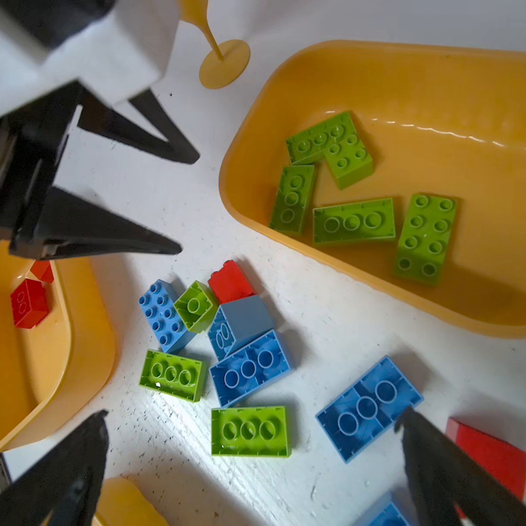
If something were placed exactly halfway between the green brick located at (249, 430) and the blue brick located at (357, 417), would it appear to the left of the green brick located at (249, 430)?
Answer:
No.
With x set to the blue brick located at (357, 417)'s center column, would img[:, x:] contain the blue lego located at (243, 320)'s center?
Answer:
No.
